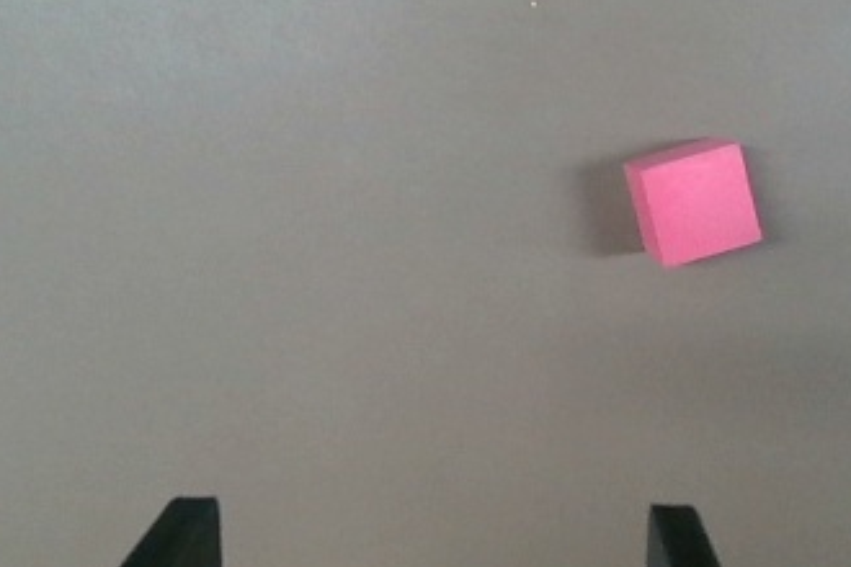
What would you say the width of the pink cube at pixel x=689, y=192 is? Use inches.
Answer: about 2.6 in
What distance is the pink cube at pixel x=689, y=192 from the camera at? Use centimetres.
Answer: about 57.5 cm
